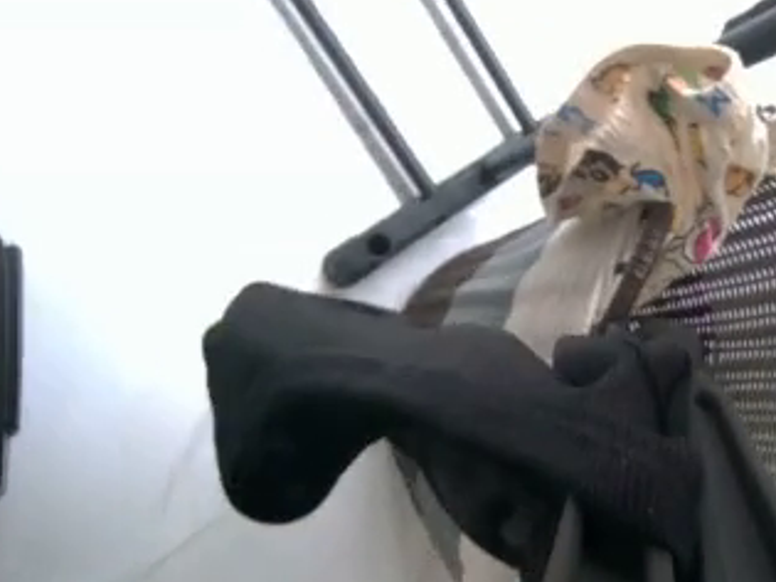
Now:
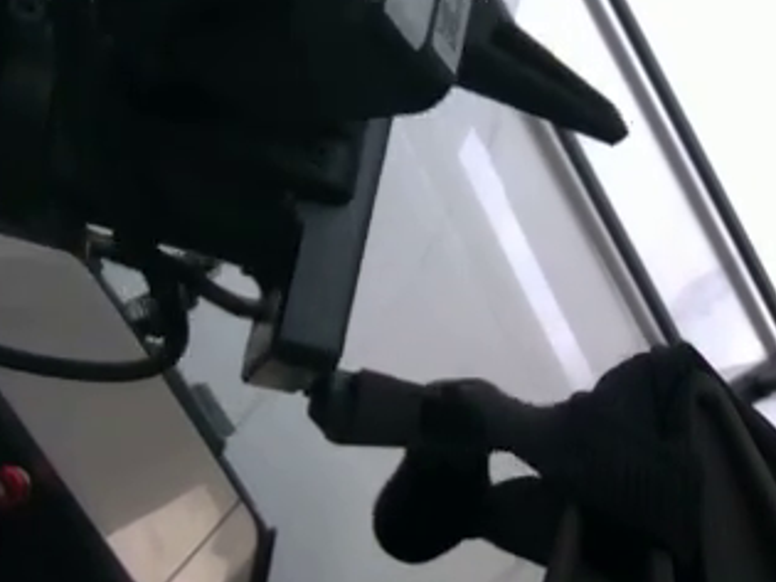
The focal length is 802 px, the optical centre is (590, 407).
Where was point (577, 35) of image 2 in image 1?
out of view
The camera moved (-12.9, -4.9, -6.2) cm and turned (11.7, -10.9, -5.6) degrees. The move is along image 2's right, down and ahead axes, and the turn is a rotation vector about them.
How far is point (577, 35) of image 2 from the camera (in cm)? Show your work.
Match in image 1: out of view, so can't triangulate
Estimated depth ≈ 96.3 cm
